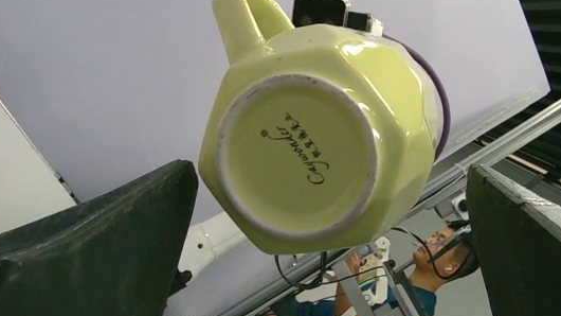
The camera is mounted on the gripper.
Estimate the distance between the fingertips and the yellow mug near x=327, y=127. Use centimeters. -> It's 3.1 centimeters.
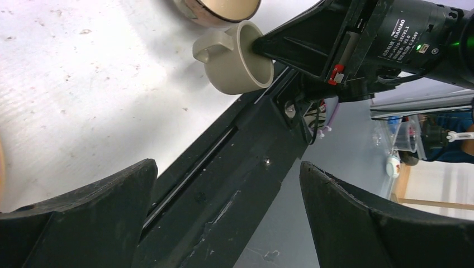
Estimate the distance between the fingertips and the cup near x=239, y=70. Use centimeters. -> It's 10.0 centimeters.
